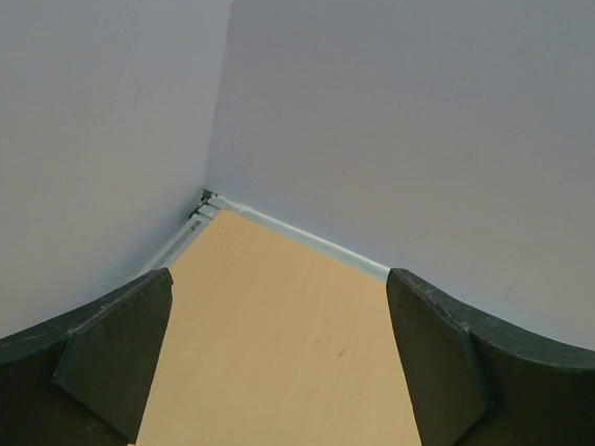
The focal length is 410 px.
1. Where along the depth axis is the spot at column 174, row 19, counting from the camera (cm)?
41.2 centimetres
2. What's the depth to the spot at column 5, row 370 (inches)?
2.5 inches
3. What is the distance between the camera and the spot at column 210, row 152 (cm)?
65.8 centimetres
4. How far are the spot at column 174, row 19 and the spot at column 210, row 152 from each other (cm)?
26.3 centimetres
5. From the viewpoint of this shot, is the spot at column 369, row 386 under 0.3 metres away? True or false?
False
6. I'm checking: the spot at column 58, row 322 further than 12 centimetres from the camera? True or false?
False
